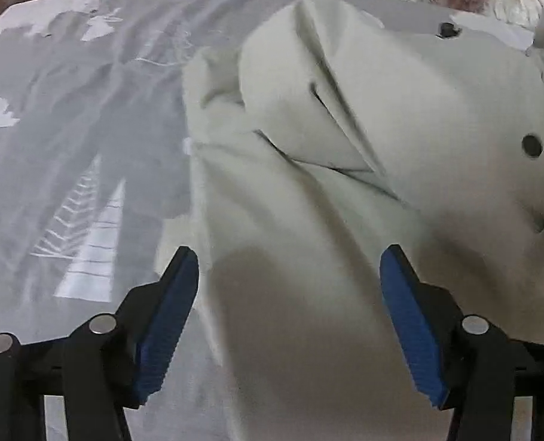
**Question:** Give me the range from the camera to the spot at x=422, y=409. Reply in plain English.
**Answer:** The distance from the camera to the spot at x=422, y=409 is 14.0cm.

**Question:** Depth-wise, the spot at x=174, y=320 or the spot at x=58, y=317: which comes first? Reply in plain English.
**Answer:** Between the spot at x=174, y=320 and the spot at x=58, y=317, the lens is nearest to the spot at x=174, y=320.

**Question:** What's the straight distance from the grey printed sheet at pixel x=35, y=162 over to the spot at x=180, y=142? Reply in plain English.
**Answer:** The segment joining the grey printed sheet at pixel x=35, y=162 and the spot at x=180, y=142 has a length of 10.7cm.

